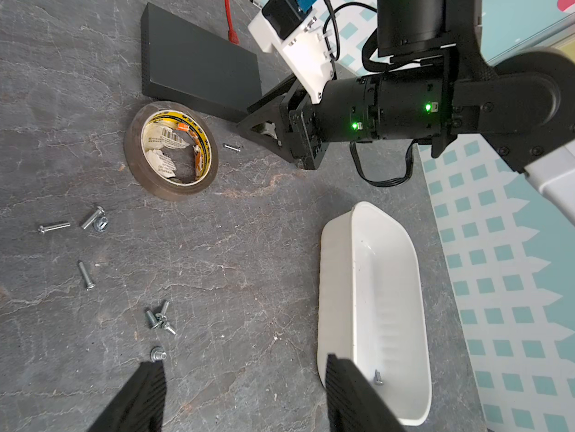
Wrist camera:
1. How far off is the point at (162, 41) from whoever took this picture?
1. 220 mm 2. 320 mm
2
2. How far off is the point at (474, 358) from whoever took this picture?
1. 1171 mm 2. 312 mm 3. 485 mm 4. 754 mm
4
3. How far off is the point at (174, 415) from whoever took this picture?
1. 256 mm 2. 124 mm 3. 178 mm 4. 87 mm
1
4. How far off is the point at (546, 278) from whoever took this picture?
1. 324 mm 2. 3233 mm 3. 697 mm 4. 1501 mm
3
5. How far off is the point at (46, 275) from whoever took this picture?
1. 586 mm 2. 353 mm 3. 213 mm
3
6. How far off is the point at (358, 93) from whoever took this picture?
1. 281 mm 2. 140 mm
1
